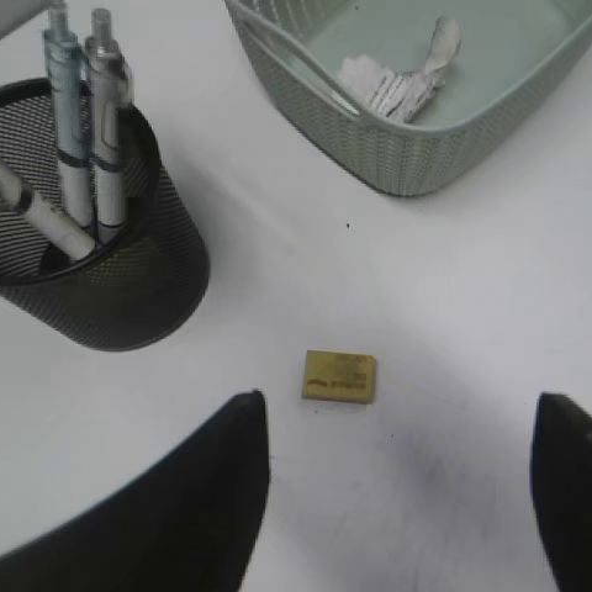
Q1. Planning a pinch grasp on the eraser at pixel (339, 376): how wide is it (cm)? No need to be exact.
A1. approximately 2 centimetres

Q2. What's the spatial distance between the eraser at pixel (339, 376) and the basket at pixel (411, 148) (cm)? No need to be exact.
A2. approximately 11 centimetres

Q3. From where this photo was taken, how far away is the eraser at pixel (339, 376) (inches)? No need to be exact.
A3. approximately 11 inches

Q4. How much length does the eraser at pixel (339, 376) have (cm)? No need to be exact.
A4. approximately 3 centimetres

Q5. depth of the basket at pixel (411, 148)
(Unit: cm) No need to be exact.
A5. approximately 26 centimetres

